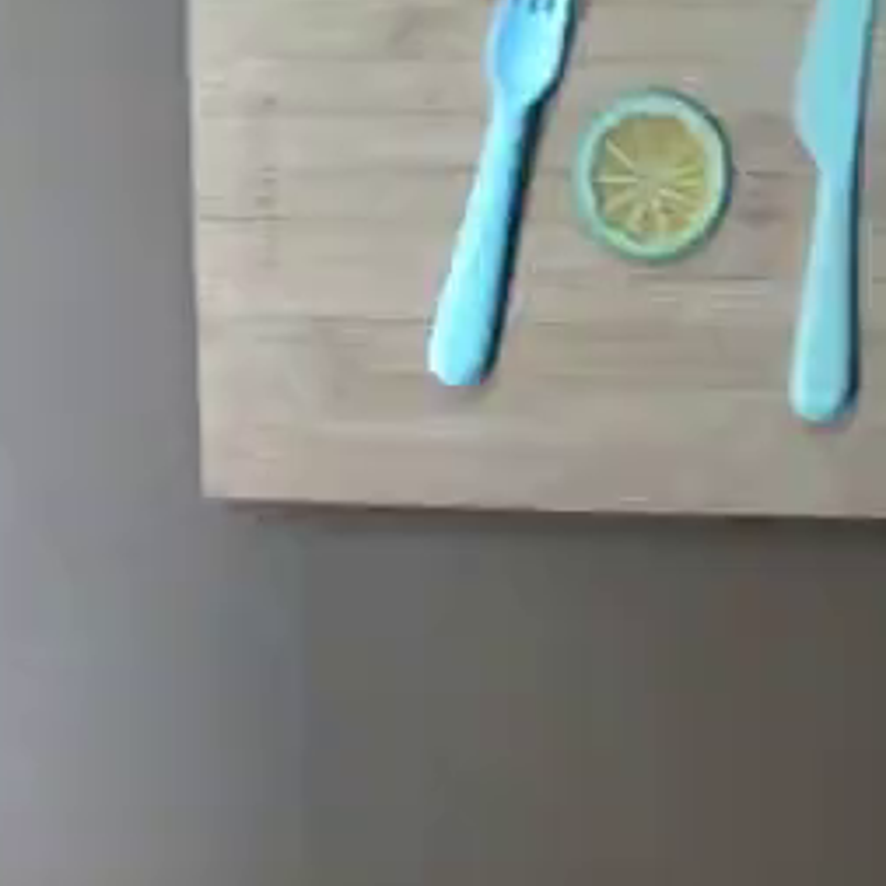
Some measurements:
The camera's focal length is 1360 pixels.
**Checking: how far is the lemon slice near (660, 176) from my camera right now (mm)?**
504 mm

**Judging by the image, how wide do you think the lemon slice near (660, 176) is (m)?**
0.059 m

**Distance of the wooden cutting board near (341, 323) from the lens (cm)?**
52.3 cm

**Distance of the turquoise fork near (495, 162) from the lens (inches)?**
19.8 in

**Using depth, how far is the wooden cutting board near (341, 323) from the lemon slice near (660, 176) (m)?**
0.132 m

